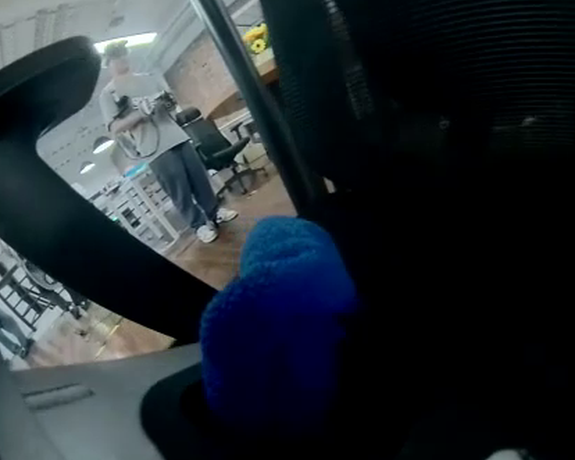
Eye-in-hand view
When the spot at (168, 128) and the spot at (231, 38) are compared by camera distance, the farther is the spot at (168, 128).
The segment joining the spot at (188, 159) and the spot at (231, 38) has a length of 1.28 meters.
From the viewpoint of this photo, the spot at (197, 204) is 1.50 meters away.
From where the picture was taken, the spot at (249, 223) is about 1.47 meters away.
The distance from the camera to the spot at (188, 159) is 1.36 meters.
